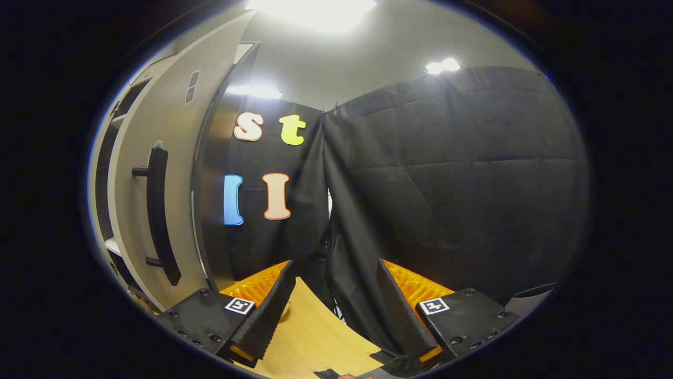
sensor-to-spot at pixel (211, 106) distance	22.5 centimetres
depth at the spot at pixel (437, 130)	52.5 centimetres
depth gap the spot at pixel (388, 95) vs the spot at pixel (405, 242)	13.1 centimetres
